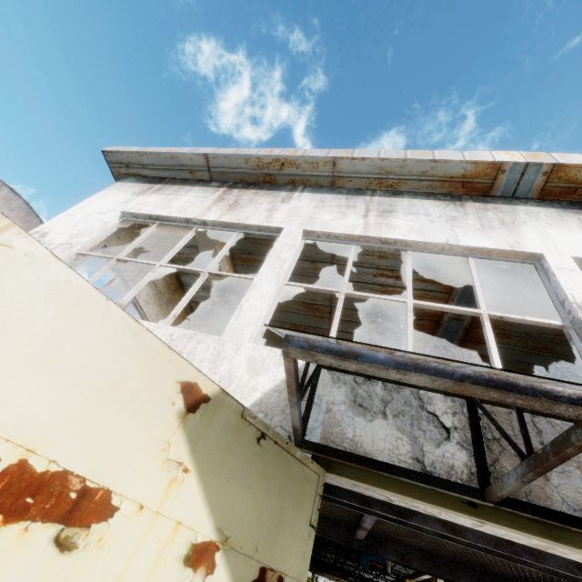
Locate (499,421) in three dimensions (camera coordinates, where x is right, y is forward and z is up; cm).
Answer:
(189, 264, -118)

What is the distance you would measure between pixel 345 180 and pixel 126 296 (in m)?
4.98

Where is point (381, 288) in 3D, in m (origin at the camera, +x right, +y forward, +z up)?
(2.58, 8.30, 0.06)

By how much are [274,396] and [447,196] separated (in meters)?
5.40

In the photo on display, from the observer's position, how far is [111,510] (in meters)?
1.27

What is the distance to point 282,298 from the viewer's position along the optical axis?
9.65 m

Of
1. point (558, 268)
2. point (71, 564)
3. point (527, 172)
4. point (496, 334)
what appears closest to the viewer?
point (71, 564)

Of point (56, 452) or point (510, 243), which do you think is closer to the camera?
point (56, 452)

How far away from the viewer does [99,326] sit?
1.46 m

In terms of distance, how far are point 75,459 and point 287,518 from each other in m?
1.41

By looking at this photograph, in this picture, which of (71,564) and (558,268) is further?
(558,268)

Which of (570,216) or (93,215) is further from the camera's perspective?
(93,215)

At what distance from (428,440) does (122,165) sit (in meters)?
9.07

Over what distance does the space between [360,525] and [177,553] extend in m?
2.86

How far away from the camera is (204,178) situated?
7.43 metres

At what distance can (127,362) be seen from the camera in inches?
59.2

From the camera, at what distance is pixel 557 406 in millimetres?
1268

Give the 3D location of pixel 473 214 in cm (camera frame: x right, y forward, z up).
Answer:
(336, 536, 142)

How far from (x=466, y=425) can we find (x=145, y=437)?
2.64m

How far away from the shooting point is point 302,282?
8922 mm

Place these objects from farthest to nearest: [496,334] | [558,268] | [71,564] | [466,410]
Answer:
[496,334] → [558,268] → [466,410] → [71,564]

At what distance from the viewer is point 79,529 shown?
3.87ft

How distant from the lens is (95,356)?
1402 millimetres
